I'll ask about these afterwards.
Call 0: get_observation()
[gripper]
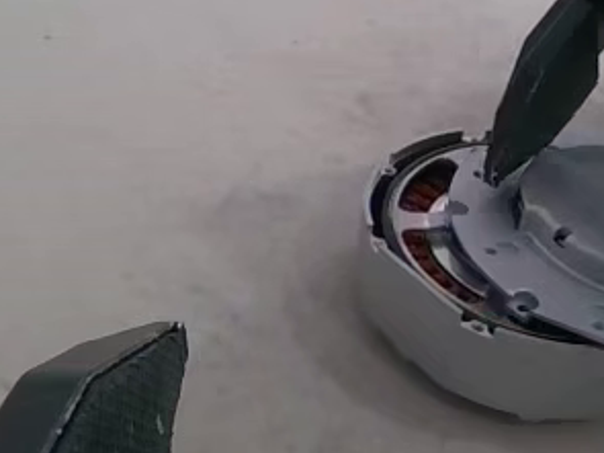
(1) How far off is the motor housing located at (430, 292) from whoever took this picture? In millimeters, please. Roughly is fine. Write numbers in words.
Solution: One hundred eighty-seven millimetres.
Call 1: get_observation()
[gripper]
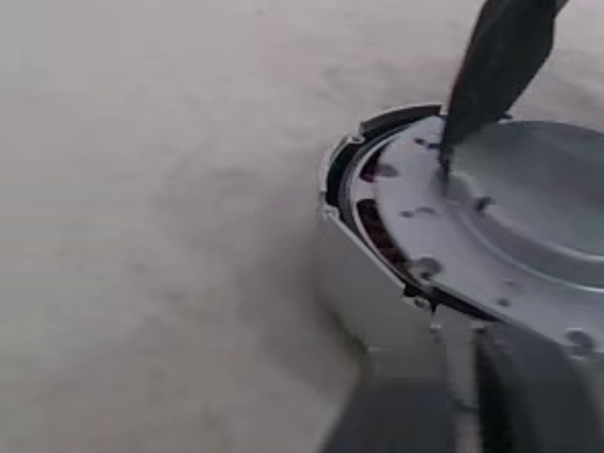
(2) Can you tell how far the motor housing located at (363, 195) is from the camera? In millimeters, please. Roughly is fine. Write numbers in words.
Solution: Two hundred millimetres.
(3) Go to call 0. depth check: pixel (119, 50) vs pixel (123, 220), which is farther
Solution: Pixel (119, 50).
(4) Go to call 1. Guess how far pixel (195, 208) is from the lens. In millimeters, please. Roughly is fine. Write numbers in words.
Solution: Two hundred thirty-three millimetres.
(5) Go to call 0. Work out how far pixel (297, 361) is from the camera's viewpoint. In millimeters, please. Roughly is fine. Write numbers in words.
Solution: Two hundred four millimetres.
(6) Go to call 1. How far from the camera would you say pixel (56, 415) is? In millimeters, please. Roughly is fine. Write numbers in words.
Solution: One hundred seventy-three millimetres.
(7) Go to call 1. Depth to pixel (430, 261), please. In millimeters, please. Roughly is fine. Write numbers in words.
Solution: One hundred eighty-one millimetres.
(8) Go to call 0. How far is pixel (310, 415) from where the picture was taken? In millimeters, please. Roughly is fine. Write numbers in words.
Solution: One hundred ninety-one millimetres.
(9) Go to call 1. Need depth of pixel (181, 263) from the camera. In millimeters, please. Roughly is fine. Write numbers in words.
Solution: Two hundred fifteen millimetres.
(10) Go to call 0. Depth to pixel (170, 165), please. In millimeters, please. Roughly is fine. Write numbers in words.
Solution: Two hundred sixty-seven millimetres.
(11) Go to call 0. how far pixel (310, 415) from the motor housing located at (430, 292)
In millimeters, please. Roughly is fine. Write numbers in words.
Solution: Forty-one millimetres.
